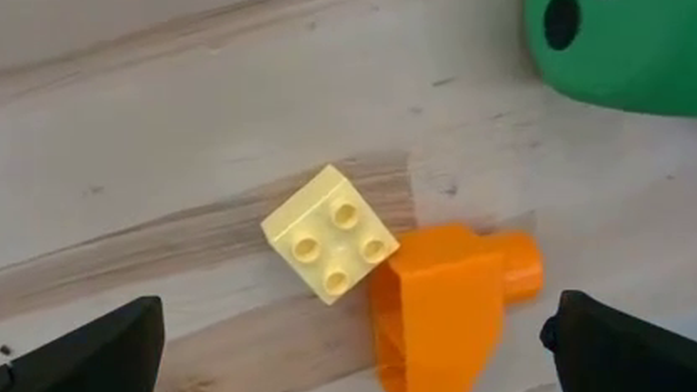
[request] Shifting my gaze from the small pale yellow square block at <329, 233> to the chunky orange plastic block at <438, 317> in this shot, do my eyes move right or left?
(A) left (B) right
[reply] B
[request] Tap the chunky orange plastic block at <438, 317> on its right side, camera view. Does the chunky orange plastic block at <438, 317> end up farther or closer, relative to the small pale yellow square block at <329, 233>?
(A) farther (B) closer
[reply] B
